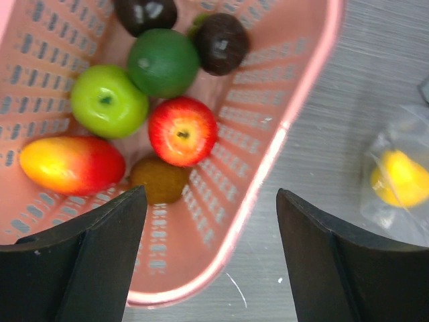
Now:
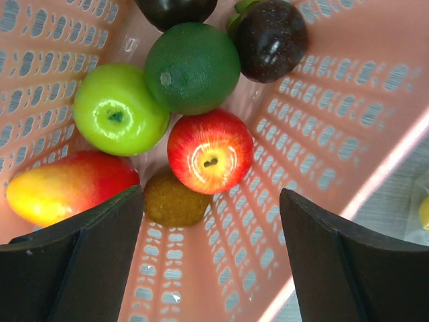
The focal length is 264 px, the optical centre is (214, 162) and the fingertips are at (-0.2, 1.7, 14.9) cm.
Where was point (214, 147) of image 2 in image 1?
[185, 123]
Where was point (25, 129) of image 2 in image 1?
[35, 107]
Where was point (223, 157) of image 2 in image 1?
[193, 131]
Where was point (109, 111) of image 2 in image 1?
[100, 95]
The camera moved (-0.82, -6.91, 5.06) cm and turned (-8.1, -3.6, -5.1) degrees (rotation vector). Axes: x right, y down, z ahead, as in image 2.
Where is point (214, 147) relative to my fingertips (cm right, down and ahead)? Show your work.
In image 1: (185, 123)
Lens distortion: small
Without the rotation = (185, 123) rotated by (8.1, 3.6, 5.1) degrees = (206, 82)
Parallax in y = 82 - 147 = -65 px
Pixels from centre = 82 - 162 = -80 px
Depth = (focal length * move down - pixels from centre * move ahead) / parallax = (264 * (-6.91) - (-80) * 5.06) / (-65) = (-1824.24 - (-404.8)) / (-65) = -1419.44 / (-65) = 21.8 cm
Right of the camera = (x - centre x) * depth / focal length = (214 - 214) * 21.8 / 264 = 0.0 cm
Down from the camera = (y - centre y) * depth / focal length = (147 - 162) * 21.8 / 264 = -1.2 cm
Offset = (right, down, depth) - fingertips = (0.0, -1.2, 21.8) - (-0.2, 1.7, 14.9) = (0.2, -2.9, 6.9) cm
Would the fingertips close on that exact spot? no
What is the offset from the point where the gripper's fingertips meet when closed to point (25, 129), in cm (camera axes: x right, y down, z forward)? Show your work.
In image 1: (35, 107)
Lens distortion: small
Without the rotation = (35, 107) rotated by (8.1, 3.6, 5.1) degrees = (58, 54)
Parallax in y = 54 - 129 = -75 px
Pixels from centre = 54 - 162 = -108 px
Depth = (focal length * move down - pixels from centre * move ahead) / parallax = (264 * (-6.91) - (-108) * 5.06) / (-75) = (-1824.24 - (-546.48)) / (-75) = -1277.76 / (-75) = 17.0 cm
Right of the camera ≈ -12.4 cm
Down from the camera ≈ -2.1 cm
Offset = (right, down, depth) - fingertips = (-12.4, -2.1, 17.0) - (-0.2, 1.7, 14.9) = (-12.2, -3.8, 2.1) cm
Would the fingertips close on that exact spot? no
